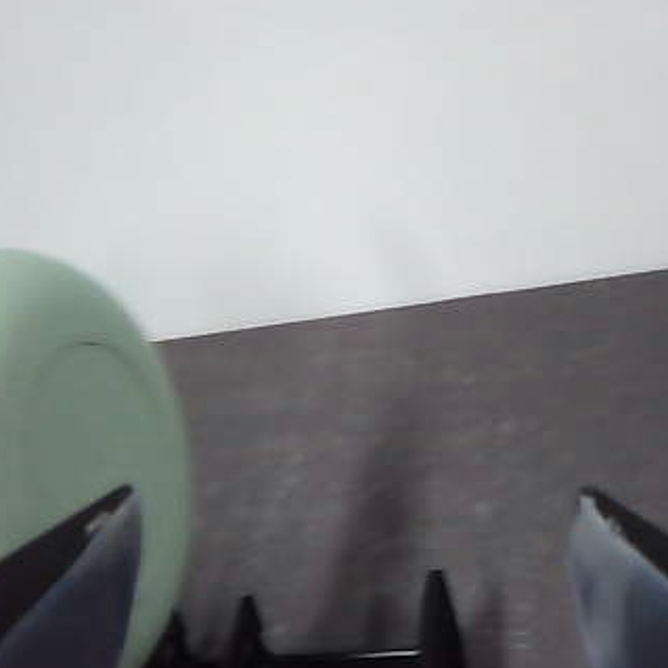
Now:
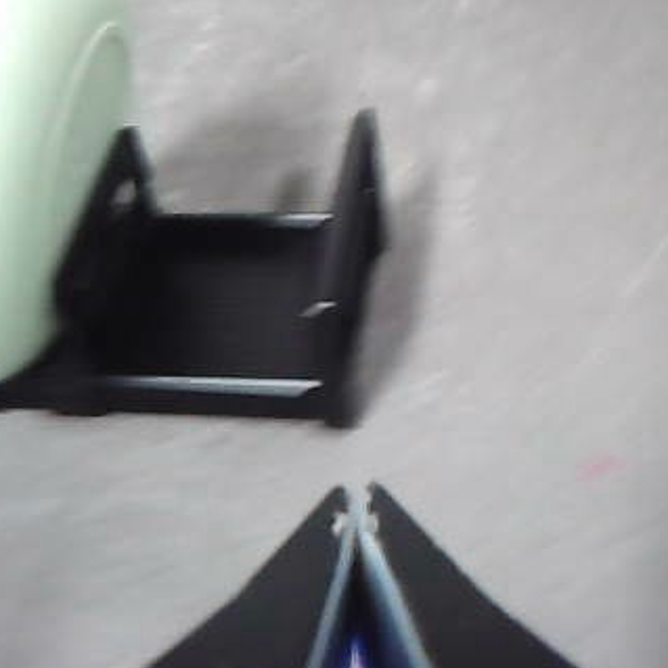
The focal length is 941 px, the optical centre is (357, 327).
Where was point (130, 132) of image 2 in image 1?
[249, 600]
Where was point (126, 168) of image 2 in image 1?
[247, 630]
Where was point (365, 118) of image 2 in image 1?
[437, 579]
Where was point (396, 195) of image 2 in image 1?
[468, 620]
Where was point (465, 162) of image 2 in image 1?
[523, 584]
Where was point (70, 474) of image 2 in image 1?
out of view
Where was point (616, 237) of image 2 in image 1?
hidden
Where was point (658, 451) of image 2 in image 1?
out of view
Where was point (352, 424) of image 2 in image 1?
out of view
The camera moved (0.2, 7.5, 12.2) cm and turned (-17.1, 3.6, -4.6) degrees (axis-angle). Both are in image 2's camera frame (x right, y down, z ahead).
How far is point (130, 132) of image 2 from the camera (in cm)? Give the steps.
Same point in image 1: (249, 600)
Lens distortion: small
With the camera's turn undone = (249, 600) rotated by (17.1, -3.6, 4.6) degrees = (184, 302)
Shift in y = 302 - 132 = 170 px
Pixels from centre = 302 - 327 = -25 px
Depth = (focal length * move down - pixels from centre * move ahead) / shift = (941 * 7.5 - (-25) * 12.2) / 170 = (7057.5 - (-305)) / 170 = 7362.5 / 170 = 43.3 cm
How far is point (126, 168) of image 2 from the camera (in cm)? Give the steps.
Same point in image 1: (247, 630)
Lens distortion: small
With the camera's turn undone = (247, 630) rotated by (17.1, -3.6, 4.6) degrees = (181, 329)
Shift in y = 329 - 168 = 161 px
Pixels from centre = 329 - 327 = 2 px
Depth = (focal length * move down - pixels from centre * move ahead) / shift = (941 * 7.5 - 2 * 12.2) / 161 = (7057.5 - 24.4) / 161 = 7033.1 / 161 = 43.7 cm
